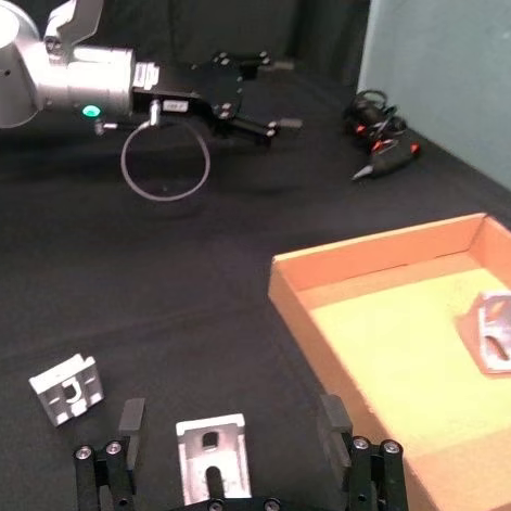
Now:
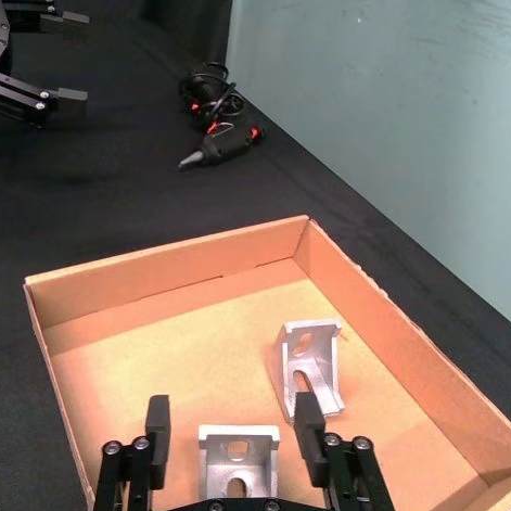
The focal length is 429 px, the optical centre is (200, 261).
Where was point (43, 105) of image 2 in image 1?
[272, 133]
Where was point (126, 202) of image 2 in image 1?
[314, 208]
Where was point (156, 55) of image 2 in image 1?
[309, 87]
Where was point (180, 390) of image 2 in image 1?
[390, 344]
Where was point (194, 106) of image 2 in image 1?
[360, 128]
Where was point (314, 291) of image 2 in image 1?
[490, 277]
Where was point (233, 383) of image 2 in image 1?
[433, 343]
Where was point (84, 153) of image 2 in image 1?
[271, 171]
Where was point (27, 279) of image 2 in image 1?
[275, 257]
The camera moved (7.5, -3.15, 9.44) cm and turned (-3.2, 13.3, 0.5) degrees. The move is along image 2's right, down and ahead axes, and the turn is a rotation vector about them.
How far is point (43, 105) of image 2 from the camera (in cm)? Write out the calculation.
Same point in image 1: (272, 133)
Lens distortion: small
Corrected for the turn = (272, 133) rotated by (3.2, -13.3, -0.5) degrees = (171, 108)
Parallax in x = 171 - 43 = 128 px
Pixels from centre = 171 - 200 = -29 px
Depth = (focal length · move right - pixels from centre · move ahead) / parallax = (429 · 7.5 - (-29) · 9.44) / 128 = (3217.5 - (-273.76)) / 128 = 3491.26 / 128 = 27.3 cm
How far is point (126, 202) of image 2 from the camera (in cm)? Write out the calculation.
Same point in image 1: (314, 208)
Lens distortion: small
Corrected for the turn = (314, 208) rotated by (3.2, -13.3, -0.5) degrees = (212, 185)
Parallax in x = 212 - 126 = 86 px
Pixels from centre = 212 - 200 = 12 px
Depth = (focal length · move right - pixels from centre · move ahead) / parallax = (429 · 7.5 - 12 · 9.44) / 86 = (3217.5 - 113.28) / 86 = 3104.22 / 86 = 36.1 cm
